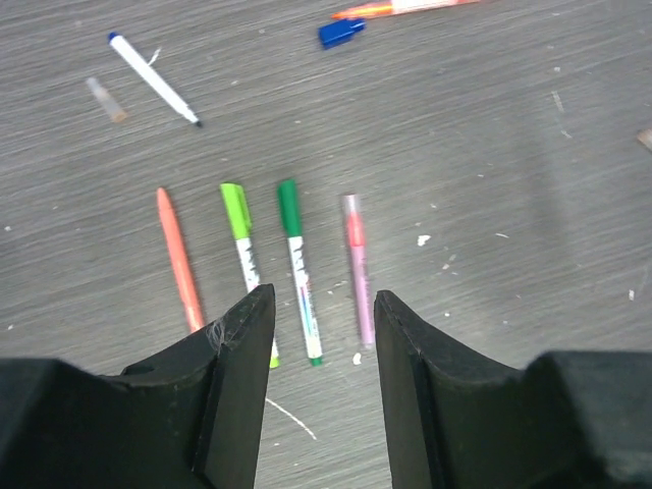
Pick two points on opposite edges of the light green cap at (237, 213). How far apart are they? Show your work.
Actual span ≈ 4.0 cm
Opposite edges: (230, 183), (244, 238)
Apparent span = √((244 − 230)² + (238 − 183)²) = 57 px
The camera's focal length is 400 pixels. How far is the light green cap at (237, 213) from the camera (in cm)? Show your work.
Distance = focal length × actual span ÷ apparent span = 400 × 4.0 ÷ 57 = 28.1 cm
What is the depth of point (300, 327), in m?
0.308
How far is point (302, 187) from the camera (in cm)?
30.1
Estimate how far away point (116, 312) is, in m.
0.296
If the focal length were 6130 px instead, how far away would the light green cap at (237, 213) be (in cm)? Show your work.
Distance = focal length × actual span ÷ apparent span = 6130 × 4.0 ÷ 57 = 430.2 cm
